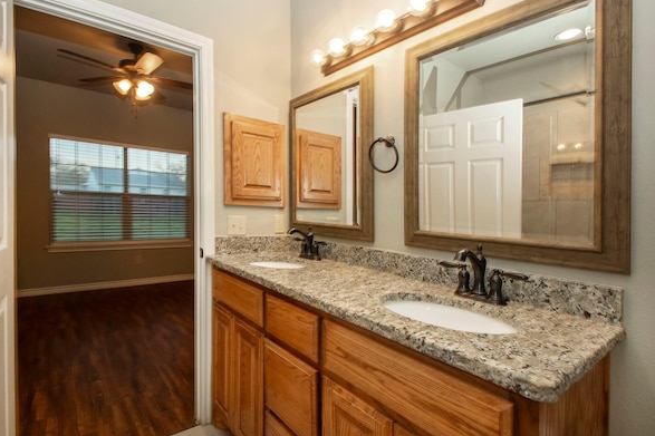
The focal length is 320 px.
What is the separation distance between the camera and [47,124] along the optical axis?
3873 mm

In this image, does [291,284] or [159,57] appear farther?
[159,57]

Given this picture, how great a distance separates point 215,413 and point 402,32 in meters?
2.08

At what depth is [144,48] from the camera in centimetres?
266

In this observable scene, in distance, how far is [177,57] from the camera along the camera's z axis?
2.62 meters

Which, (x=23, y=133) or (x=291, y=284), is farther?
(x=23, y=133)

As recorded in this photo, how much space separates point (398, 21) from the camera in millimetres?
1362

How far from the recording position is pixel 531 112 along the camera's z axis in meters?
1.04

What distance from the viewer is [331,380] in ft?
3.16

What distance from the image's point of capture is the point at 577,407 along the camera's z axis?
29.5 inches

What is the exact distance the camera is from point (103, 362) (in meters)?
2.33

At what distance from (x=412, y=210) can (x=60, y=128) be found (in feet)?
15.5

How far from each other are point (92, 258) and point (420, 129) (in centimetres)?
473

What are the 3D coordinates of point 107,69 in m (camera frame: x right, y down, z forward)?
(-1.94, -1.31, 2.72)

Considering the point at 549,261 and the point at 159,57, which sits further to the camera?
the point at 159,57

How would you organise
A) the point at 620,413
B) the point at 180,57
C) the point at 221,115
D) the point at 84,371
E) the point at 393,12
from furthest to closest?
1. the point at 180,57
2. the point at 84,371
3. the point at 221,115
4. the point at 393,12
5. the point at 620,413

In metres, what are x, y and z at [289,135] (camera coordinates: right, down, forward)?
(-0.25, -0.53, 2.04)

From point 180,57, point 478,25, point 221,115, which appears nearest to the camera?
point 478,25

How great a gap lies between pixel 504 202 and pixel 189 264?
493cm

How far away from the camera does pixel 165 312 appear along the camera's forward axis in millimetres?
3500

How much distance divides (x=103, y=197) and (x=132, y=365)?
2960mm

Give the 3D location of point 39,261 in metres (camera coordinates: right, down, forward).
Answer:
(-3.64, 0.55, 3.91)

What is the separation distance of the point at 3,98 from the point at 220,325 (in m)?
1.28
